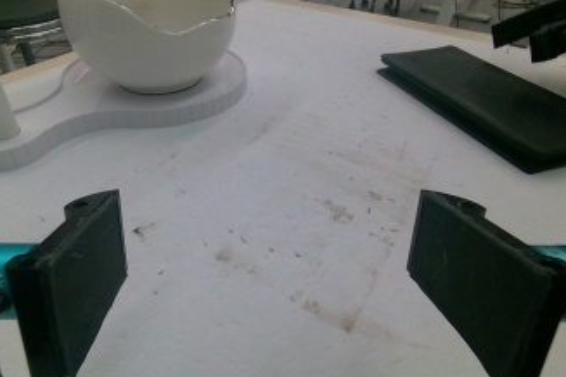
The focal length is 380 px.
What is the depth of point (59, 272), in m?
0.072
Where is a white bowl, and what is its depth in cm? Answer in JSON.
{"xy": [151, 44], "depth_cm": 26.1}
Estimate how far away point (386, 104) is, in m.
0.336
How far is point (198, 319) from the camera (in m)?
0.169
